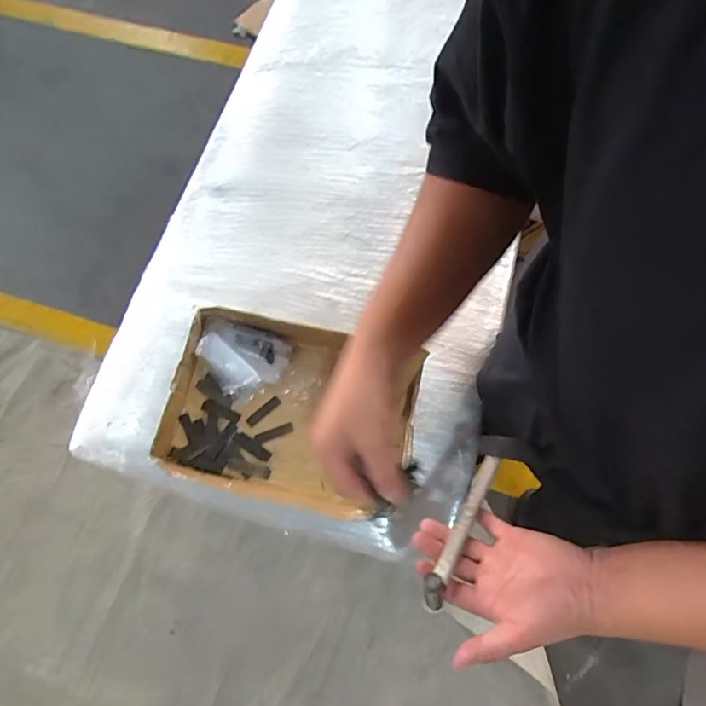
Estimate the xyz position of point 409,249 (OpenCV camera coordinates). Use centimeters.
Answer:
(5.0, -9.1, 41.5)

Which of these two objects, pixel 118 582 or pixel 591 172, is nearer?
pixel 591 172

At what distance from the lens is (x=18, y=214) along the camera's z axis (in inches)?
66.65

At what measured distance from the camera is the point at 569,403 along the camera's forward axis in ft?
1.229

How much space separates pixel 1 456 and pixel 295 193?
128.6cm

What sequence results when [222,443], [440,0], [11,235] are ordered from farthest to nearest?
[11,235] → [440,0] → [222,443]

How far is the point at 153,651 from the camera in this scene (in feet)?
4.114

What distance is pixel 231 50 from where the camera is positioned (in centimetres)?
187.1

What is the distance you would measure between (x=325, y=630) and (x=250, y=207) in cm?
108.3

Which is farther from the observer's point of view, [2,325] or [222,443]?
[2,325]

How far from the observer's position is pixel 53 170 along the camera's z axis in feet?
5.710

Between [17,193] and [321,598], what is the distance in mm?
1702

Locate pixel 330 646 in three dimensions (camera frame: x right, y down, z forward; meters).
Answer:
(-0.060, 0.775, 1.254)

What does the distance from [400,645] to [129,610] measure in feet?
2.442

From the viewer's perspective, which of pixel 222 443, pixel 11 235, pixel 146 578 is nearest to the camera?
pixel 222 443

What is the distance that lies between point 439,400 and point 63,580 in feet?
4.090

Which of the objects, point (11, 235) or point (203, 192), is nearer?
point (203, 192)

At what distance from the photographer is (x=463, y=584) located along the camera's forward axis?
0.474 meters

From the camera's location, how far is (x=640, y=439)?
0.312 m

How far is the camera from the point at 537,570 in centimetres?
43.2

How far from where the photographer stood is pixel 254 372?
0.694 metres

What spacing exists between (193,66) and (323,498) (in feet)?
6.199

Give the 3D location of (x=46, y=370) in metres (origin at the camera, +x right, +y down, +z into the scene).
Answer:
(-0.985, 0.056, 1.528)
